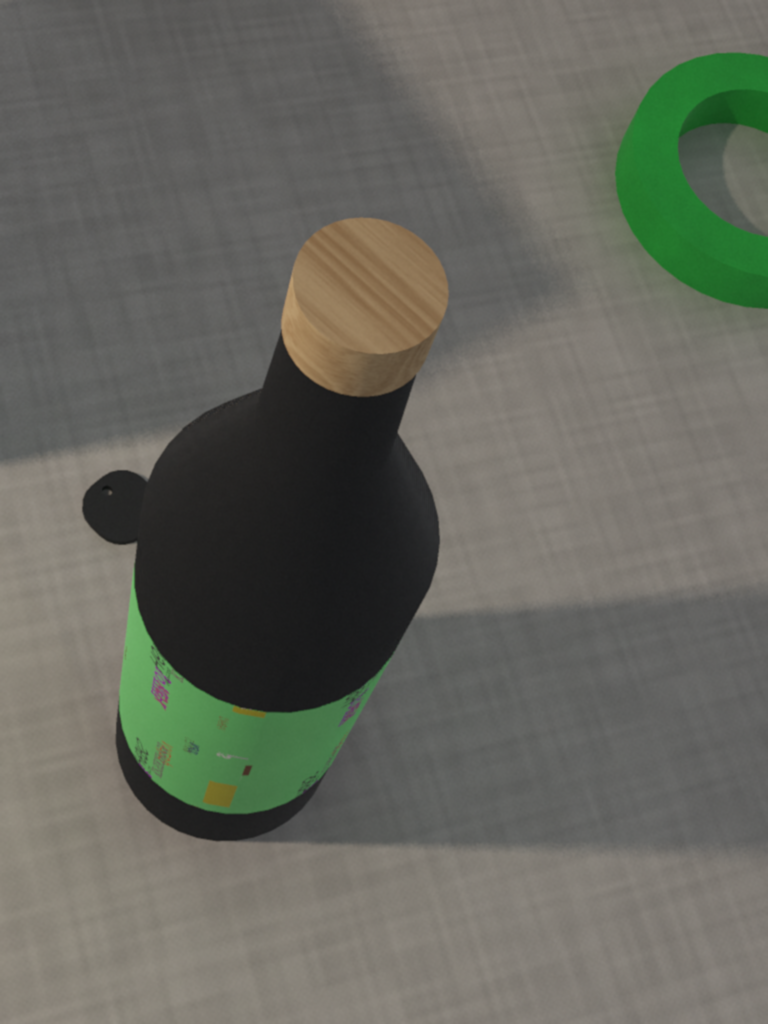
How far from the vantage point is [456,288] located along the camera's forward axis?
676mm

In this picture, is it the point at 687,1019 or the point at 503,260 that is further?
the point at 503,260

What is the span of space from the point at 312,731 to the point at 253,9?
382mm

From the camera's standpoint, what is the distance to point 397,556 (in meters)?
0.392

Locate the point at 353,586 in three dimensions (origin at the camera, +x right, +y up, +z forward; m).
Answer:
(-0.007, -0.017, 0.386)

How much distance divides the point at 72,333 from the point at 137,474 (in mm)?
66

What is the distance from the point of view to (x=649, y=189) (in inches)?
26.96

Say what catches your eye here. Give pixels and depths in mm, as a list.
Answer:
- bottle [284,548]: 374 mm

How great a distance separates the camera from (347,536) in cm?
37.4

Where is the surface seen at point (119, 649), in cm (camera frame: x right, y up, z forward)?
(-9.4, -4.9, 58.8)

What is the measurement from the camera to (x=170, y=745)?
1.599 ft

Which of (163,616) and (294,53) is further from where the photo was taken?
(294,53)

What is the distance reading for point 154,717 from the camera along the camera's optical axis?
1.573 feet

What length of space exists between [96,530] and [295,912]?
15.5 centimetres

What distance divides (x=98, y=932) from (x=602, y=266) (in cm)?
33.9

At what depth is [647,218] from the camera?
690 millimetres

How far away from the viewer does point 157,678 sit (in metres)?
0.450

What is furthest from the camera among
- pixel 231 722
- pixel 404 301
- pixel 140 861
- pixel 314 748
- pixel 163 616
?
pixel 140 861
